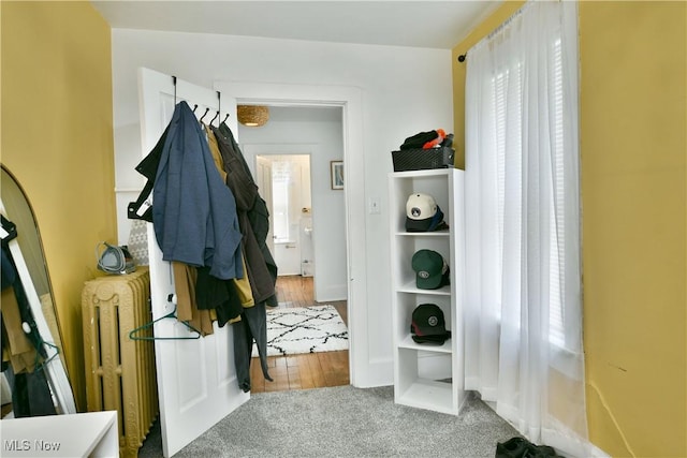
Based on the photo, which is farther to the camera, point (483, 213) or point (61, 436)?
point (483, 213)

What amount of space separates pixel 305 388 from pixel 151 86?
2.11m

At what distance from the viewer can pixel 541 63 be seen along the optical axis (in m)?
1.85

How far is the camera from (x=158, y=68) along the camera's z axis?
8.21 feet

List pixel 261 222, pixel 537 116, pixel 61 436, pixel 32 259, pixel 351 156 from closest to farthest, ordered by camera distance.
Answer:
pixel 61 436
pixel 32 259
pixel 537 116
pixel 261 222
pixel 351 156

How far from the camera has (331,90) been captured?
2.73 metres

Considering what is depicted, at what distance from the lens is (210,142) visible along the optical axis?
2.27 meters

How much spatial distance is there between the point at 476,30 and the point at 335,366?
2.60m

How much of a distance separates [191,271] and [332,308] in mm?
3076

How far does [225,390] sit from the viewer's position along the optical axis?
2494 mm

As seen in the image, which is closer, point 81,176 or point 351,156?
point 81,176

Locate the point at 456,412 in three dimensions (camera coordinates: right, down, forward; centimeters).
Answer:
(67, 109, 241)

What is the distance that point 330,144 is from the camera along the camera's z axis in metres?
5.40

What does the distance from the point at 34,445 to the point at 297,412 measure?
1.56m

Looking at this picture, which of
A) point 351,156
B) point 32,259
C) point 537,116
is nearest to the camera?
point 32,259

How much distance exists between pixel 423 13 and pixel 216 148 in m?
1.44

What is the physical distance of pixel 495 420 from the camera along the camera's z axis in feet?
7.66

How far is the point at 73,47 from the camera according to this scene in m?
2.01

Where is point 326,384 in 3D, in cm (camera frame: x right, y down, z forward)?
(-12, 111, 290)

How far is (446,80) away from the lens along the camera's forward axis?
292cm

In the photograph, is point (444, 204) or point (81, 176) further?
point (444, 204)

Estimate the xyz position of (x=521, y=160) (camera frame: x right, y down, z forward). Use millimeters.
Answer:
(893, -345, 2043)

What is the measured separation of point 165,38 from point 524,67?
2.07 metres
